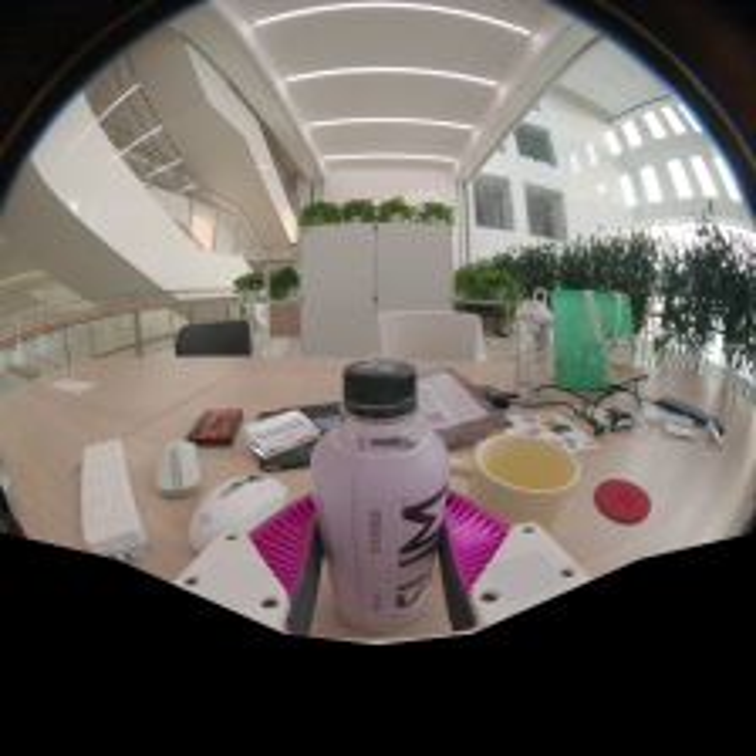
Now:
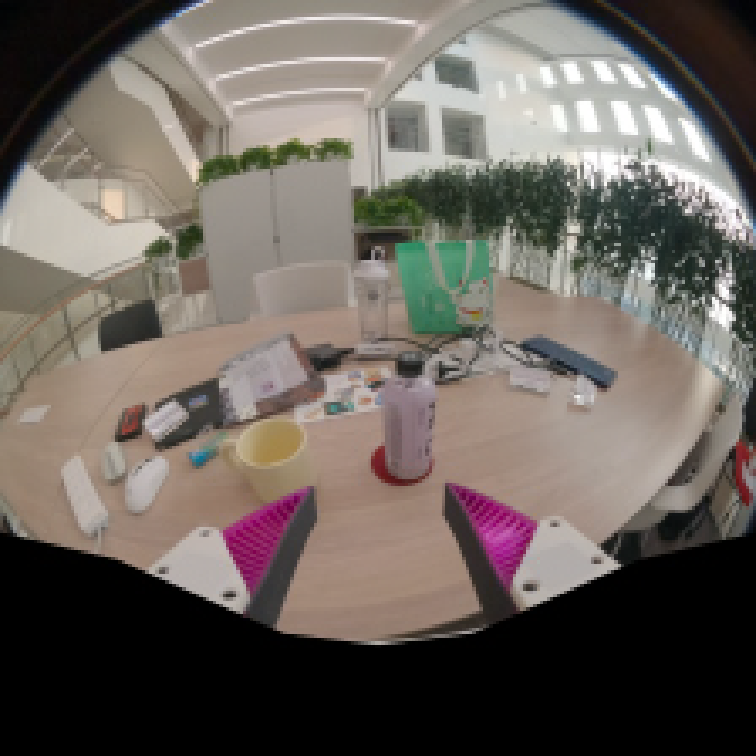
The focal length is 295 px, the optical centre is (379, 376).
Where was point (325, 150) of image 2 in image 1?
[428, 213]
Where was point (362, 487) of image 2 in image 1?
[604, 529]
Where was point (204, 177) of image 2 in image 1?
[306, 220]
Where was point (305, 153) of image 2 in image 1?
[408, 214]
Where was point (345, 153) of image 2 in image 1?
[447, 219]
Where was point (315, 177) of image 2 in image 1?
[418, 239]
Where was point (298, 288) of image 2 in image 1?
[425, 335]
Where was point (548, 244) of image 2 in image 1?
[634, 324]
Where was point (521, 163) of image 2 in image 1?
[608, 238]
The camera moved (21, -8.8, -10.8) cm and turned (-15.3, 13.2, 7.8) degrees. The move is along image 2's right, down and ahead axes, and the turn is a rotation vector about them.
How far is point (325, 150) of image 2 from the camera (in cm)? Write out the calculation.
Same point in image 1: (428, 213)
Lens distortion: too large to triangulate
Depth ≈ 242.8 cm
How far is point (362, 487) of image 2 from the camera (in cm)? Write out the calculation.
Same point in image 1: (604, 529)
Lens distortion: too large to triangulate
Depth ≈ 38.0 cm
